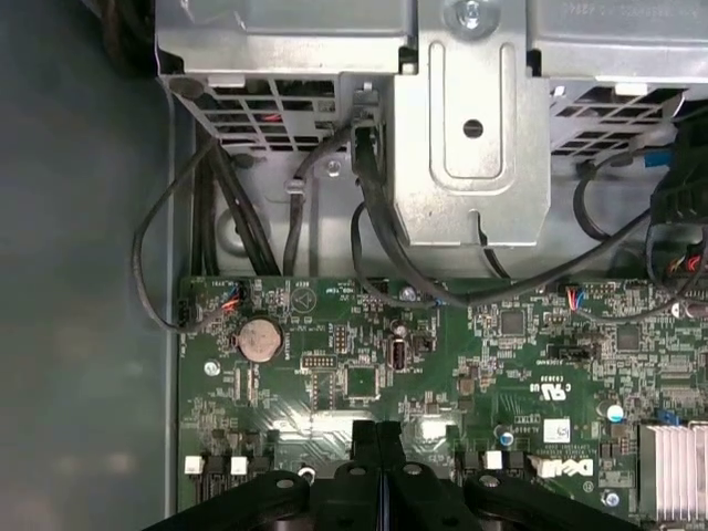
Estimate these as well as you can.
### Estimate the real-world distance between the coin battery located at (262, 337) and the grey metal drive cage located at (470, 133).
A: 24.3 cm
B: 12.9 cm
B

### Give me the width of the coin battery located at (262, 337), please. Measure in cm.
2.1 cm.

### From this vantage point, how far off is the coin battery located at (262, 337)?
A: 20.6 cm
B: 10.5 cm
A

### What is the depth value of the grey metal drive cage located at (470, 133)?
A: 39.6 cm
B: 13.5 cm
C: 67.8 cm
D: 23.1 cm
B

